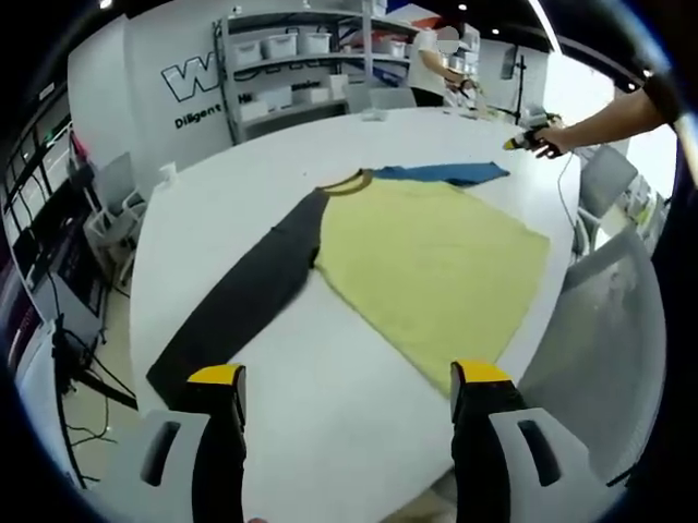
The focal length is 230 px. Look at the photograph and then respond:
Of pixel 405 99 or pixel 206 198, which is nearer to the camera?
pixel 206 198

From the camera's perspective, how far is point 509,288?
10.98 inches

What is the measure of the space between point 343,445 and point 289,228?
329mm

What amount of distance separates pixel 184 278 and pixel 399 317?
348 millimetres

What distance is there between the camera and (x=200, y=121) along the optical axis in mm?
1708

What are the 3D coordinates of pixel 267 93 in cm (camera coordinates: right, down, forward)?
(-85.6, -167.0, 174.8)

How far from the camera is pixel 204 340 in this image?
240 millimetres

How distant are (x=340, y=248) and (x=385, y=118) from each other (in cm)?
95.6

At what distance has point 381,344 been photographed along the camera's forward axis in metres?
0.24

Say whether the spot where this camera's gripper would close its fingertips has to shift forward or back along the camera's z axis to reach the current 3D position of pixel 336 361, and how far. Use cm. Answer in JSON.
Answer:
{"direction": "forward", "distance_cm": 10.6}

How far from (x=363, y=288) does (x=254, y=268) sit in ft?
0.54

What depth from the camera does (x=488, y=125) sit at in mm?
1091

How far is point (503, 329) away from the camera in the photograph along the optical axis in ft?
0.78

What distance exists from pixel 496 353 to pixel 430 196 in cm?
32.9

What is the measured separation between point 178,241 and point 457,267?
1.752 ft

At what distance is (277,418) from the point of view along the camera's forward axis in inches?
7.25

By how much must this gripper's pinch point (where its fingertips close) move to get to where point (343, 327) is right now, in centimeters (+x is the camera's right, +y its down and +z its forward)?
(-1.0, 2.6, 13.5)

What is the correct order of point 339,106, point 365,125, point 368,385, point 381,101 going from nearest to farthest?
point 368,385 < point 365,125 < point 381,101 < point 339,106

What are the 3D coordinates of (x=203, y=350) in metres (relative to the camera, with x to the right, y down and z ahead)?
(-0.188, 0.112, 0.230)

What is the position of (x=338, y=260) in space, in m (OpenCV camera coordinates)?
(-0.021, 0.000, 0.325)

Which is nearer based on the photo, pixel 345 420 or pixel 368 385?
pixel 345 420

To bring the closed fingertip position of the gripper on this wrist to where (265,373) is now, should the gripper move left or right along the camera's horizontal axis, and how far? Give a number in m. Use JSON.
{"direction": "left", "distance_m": 0.094}

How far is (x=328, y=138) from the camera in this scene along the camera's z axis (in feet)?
2.52

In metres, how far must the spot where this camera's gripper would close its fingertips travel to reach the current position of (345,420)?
0.12

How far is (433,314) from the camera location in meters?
0.26

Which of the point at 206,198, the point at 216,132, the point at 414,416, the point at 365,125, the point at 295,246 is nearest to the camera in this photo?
the point at 414,416

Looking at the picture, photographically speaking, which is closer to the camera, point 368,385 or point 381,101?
point 368,385
